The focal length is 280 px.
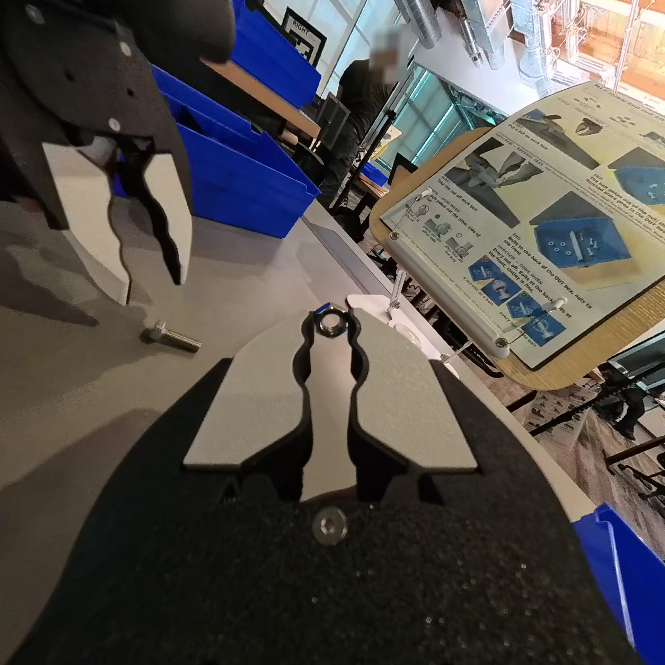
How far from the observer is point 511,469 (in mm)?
62

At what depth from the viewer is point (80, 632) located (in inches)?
1.50

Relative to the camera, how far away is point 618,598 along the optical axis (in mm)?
164

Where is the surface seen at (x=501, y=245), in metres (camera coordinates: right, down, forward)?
(0.216, -0.112, 0.357)

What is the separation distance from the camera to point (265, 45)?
0.659m

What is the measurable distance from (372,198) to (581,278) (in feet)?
9.600

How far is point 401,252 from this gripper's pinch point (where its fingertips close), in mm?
271

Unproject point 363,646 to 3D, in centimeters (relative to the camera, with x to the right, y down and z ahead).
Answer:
(0.4, 4.2, 3.7)

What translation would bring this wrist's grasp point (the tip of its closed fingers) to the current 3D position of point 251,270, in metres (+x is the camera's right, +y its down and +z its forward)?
(-0.107, -0.073, 0.229)

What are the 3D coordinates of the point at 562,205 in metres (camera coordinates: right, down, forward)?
(0.289, -0.159, 0.350)

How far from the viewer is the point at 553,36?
3.464 meters

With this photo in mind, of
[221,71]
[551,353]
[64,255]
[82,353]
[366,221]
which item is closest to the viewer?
[82,353]

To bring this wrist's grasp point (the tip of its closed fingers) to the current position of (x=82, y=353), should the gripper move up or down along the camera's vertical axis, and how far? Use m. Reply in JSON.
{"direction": "down", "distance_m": 0.023}

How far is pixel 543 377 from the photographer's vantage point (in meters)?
0.313

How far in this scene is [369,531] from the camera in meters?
0.049

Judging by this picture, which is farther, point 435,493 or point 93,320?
point 93,320

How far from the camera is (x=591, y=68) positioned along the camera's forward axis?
3.470 metres

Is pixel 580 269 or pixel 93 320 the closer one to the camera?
pixel 93 320

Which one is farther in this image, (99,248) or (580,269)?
(580,269)

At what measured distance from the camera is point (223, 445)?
0.067 meters

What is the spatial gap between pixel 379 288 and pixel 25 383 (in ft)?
1.824

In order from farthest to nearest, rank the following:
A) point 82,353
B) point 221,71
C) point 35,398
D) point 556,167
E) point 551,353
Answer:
point 221,71 > point 556,167 > point 551,353 > point 82,353 > point 35,398

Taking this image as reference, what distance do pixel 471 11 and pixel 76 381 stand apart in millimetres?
5615

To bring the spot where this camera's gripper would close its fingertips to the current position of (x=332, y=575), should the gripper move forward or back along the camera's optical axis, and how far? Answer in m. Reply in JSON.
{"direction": "back", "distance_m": 0.100}

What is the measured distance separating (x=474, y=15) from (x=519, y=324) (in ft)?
17.599

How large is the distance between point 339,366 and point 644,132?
20.52 inches

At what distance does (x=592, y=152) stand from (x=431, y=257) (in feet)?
0.816
